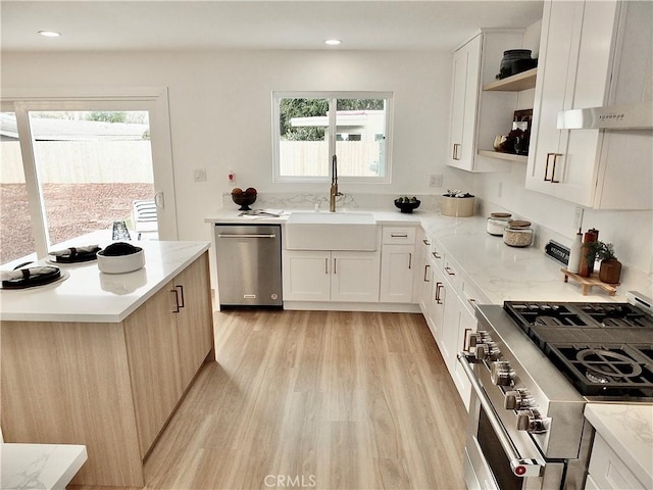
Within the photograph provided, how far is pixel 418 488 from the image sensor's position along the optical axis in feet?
6.45

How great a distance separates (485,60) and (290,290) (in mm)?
2428

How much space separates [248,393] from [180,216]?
2.29m

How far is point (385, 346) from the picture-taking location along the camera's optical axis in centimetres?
332

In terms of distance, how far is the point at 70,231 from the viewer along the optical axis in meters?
4.61

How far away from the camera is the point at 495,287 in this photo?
208cm

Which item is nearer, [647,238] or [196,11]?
[647,238]

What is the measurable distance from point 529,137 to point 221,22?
2209 mm

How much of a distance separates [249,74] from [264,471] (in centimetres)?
337

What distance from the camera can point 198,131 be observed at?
164 inches

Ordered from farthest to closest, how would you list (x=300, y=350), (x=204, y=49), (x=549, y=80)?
(x=204, y=49) > (x=300, y=350) > (x=549, y=80)

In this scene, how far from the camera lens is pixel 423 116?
4.08m

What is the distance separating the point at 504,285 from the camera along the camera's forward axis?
211cm

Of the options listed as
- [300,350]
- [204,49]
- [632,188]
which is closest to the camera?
[632,188]

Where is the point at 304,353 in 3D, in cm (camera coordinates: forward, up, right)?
(320, -81, -16)

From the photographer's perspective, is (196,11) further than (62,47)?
No

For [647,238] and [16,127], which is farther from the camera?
[16,127]

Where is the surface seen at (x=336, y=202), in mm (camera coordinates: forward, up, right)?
(4277, 422, 97)

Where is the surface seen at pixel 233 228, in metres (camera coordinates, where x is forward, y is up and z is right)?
(3.78, 0.15, -0.82)

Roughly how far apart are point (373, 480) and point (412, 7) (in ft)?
8.66

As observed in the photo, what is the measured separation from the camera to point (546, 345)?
4.72 feet

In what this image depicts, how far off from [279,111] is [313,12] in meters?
1.54

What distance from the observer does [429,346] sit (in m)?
3.32
